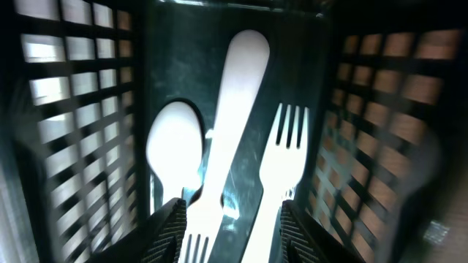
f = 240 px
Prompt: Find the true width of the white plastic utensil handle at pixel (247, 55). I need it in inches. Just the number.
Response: 0.7

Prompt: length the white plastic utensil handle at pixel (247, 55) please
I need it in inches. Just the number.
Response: 4.1

